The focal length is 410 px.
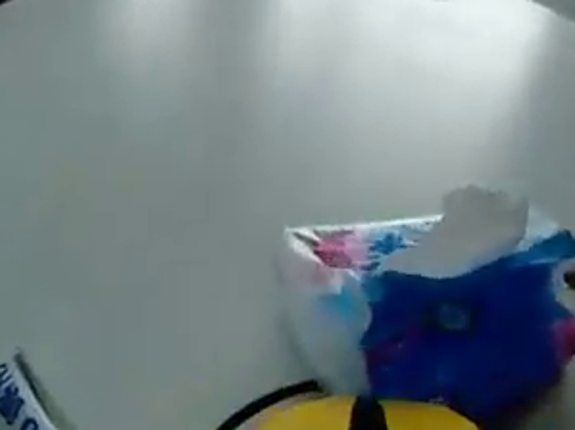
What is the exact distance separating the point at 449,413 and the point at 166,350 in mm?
129

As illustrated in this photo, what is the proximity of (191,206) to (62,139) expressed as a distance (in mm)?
146

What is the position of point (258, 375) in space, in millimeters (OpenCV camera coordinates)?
(-15, 69, 167)

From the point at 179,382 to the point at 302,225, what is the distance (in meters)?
0.108

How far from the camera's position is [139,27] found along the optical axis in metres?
0.445

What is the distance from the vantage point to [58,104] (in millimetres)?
324

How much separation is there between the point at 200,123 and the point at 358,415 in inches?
9.59

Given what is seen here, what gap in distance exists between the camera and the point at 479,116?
316 mm

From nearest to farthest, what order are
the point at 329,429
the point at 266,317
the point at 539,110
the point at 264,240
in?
1. the point at 329,429
2. the point at 266,317
3. the point at 264,240
4. the point at 539,110

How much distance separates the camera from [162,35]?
42.2 cm

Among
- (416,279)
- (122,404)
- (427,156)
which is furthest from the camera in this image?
(427,156)

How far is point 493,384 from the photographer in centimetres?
11.8

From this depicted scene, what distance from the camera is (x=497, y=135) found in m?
0.297

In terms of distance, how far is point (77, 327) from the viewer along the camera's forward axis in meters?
0.181

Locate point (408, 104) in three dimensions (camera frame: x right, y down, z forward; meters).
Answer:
(0.099, -0.094, 0.323)

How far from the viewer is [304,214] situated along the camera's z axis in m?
0.233

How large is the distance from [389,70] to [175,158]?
0.222 metres

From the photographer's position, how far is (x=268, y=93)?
327 mm

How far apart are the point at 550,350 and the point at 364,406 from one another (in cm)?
8.0

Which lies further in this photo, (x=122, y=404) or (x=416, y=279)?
(x=122, y=404)

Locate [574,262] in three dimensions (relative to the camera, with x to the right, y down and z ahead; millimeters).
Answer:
(120, 22, 141)

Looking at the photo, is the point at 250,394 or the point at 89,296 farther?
the point at 89,296

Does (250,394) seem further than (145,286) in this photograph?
No
